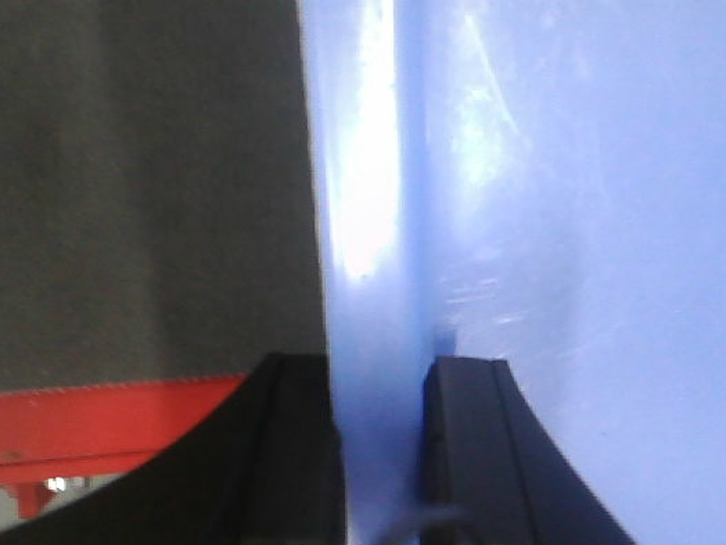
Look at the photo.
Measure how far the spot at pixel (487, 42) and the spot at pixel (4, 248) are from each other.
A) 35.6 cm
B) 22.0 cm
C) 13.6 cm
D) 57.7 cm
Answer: B)
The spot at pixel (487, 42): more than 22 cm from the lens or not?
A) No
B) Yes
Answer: A)
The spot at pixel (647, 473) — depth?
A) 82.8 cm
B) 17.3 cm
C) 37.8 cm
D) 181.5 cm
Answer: B)
